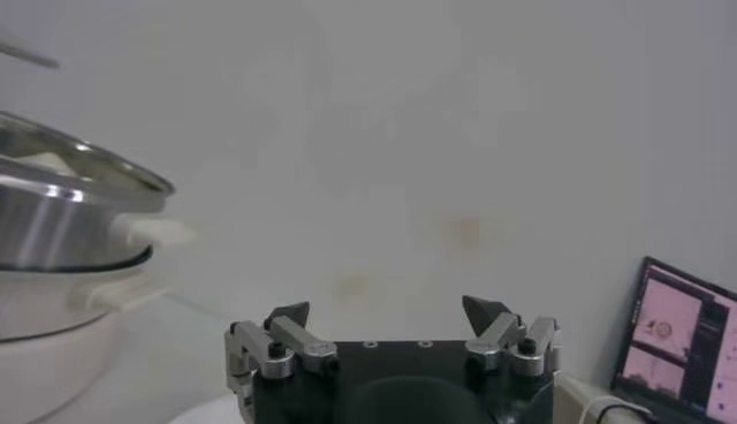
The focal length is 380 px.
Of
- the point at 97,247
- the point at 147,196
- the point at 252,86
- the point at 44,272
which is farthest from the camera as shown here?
the point at 252,86

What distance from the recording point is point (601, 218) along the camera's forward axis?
0.685m

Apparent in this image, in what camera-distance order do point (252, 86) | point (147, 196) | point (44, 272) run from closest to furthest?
point (44, 272), point (147, 196), point (252, 86)

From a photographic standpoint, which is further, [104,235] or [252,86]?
[252,86]

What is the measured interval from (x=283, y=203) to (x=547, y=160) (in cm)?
47.2

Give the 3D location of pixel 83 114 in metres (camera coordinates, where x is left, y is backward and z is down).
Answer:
(0.521, -0.679, -0.189)

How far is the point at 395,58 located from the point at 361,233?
0.307m

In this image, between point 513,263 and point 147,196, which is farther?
point 513,263

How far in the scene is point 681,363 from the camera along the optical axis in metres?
0.669

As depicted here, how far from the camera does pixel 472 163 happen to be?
66.6 centimetres

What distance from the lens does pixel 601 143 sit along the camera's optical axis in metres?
0.676

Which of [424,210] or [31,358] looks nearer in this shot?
[31,358]

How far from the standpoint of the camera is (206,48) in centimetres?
65.1

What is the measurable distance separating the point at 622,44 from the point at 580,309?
0.480 metres

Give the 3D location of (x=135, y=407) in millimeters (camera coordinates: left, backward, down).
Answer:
(245, -390, 195)

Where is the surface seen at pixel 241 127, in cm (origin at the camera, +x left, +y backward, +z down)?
(22.5, -65.4, -15.8)

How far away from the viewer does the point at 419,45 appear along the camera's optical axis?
0.649m

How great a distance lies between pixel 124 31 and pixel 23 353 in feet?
1.988

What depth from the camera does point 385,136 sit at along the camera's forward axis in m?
0.657

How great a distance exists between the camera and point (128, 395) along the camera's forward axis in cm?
40.2

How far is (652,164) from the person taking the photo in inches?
26.92

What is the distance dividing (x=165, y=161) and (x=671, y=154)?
2.992 feet

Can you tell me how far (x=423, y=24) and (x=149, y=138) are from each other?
0.520 m
